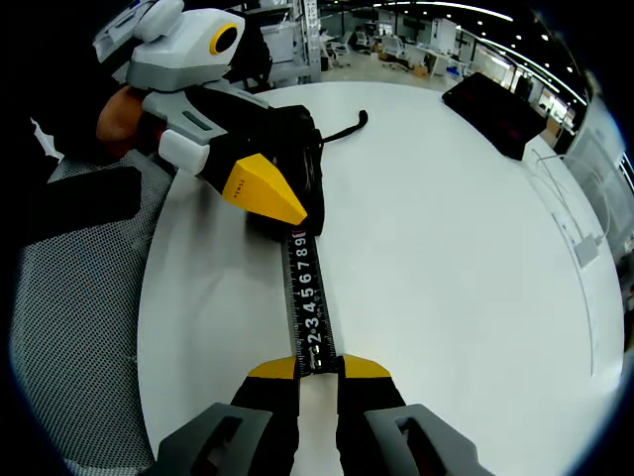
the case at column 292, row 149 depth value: 140 millimetres
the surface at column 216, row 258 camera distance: 161 millimetres
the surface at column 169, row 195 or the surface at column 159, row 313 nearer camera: the surface at column 159, row 313
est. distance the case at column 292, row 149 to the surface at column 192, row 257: 125 millimetres
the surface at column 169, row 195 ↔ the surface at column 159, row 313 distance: 148 millimetres
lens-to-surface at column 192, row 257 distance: 163 millimetres
